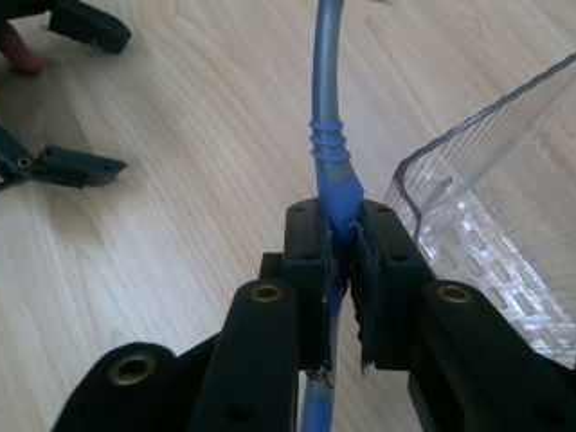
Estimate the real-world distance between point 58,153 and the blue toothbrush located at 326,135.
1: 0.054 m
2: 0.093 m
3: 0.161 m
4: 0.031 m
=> 3
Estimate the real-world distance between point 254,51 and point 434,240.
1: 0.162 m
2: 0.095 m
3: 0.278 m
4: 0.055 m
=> 1
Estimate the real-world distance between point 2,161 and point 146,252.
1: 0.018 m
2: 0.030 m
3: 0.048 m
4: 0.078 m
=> 4
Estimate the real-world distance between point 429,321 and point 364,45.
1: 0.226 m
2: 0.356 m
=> 1
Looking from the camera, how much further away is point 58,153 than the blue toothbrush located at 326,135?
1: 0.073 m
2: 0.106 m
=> 2
